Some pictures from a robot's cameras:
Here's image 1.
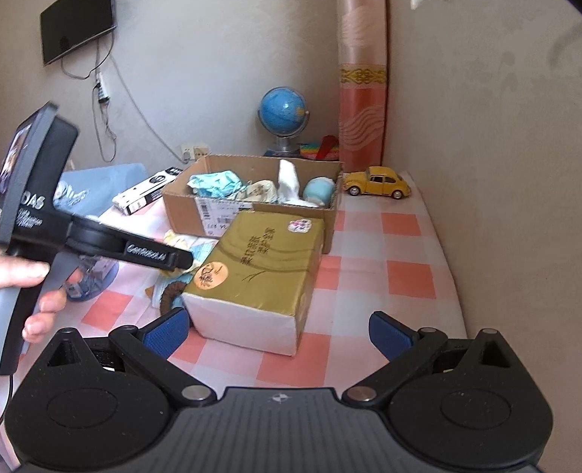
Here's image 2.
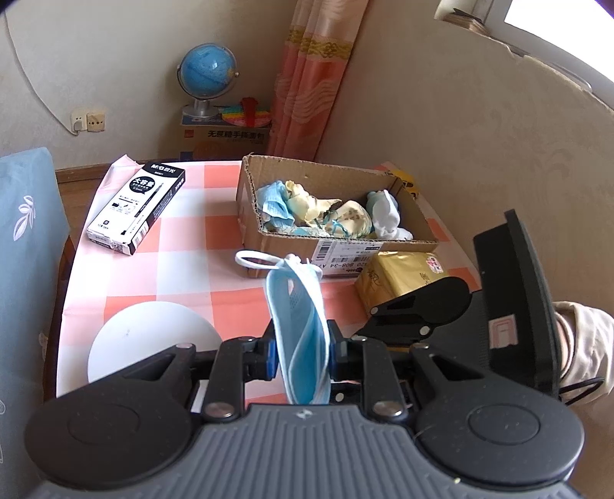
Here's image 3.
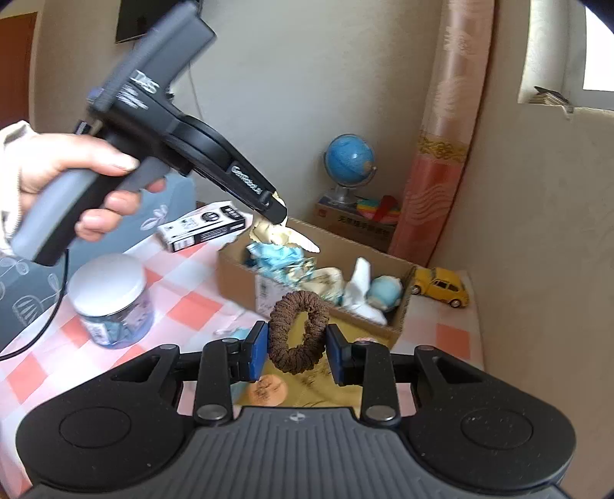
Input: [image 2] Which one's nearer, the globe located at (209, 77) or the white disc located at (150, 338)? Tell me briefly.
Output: Going with the white disc.
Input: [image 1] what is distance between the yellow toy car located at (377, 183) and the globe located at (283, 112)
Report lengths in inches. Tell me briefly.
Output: Approximately 29.5 inches.
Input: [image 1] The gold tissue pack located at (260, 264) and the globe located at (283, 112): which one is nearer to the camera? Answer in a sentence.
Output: The gold tissue pack is closest.
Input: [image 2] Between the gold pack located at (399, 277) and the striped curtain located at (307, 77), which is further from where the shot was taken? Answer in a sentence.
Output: The striped curtain is the farther one.
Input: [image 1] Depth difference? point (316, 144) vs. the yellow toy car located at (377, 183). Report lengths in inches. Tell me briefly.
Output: Approximately 30.7 inches.
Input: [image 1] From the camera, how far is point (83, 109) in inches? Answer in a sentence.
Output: It's about 50.9 inches away.
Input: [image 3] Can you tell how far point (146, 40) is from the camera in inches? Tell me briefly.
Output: 3.9 inches or so.
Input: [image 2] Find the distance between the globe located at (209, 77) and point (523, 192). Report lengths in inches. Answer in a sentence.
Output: I get 37.3 inches.
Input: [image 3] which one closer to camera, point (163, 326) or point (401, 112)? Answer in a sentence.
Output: It's point (163, 326).
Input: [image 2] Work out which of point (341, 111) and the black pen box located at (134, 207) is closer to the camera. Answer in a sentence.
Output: It looks like the black pen box located at (134, 207) is nearer.
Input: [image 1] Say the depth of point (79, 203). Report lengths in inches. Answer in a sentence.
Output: That's 27.3 inches.
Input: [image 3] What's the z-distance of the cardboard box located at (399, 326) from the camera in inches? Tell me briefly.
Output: Somewhere near 11.1 inches.
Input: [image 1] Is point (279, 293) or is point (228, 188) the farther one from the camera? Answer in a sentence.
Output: My answer is point (228, 188).
